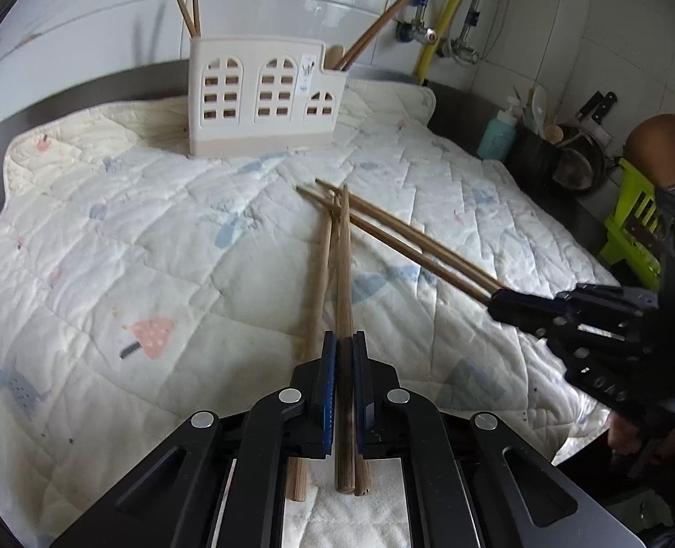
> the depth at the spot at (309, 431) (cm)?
7.1 centimetres
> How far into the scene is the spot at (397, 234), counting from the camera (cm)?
23.8 centimetres
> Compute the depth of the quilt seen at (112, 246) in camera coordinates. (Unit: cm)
16.8 centimetres
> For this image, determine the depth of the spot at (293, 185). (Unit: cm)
26.5 centimetres
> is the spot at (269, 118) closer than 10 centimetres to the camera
no
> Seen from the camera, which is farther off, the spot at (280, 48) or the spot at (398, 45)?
the spot at (398, 45)
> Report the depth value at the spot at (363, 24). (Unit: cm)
34.7 centimetres
